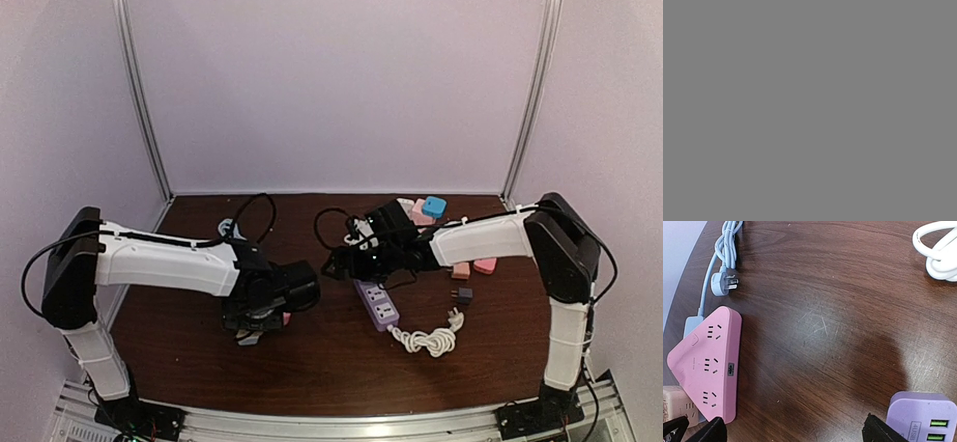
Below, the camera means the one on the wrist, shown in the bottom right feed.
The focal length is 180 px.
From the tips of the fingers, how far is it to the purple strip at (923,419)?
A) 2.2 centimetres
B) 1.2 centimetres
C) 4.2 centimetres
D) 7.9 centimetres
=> D)
